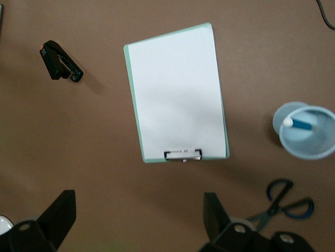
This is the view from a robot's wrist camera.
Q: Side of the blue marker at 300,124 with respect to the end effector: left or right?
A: Right.
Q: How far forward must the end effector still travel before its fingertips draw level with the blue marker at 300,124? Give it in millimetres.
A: Approximately 270 millimetres.
